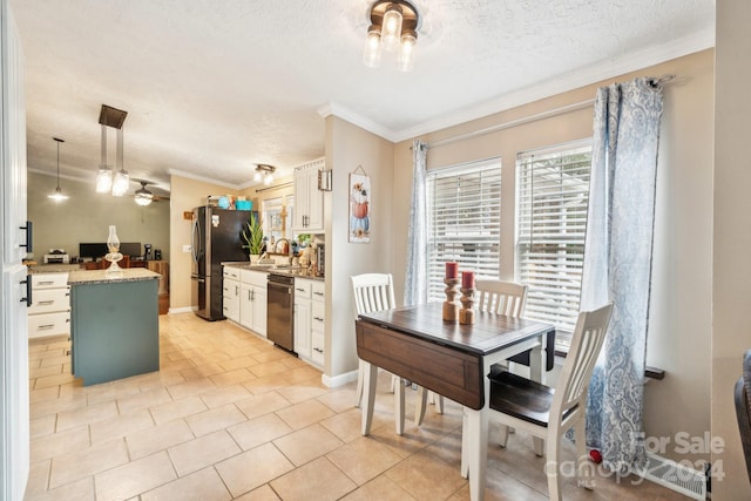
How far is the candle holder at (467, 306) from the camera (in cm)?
191.1
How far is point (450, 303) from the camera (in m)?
1.98
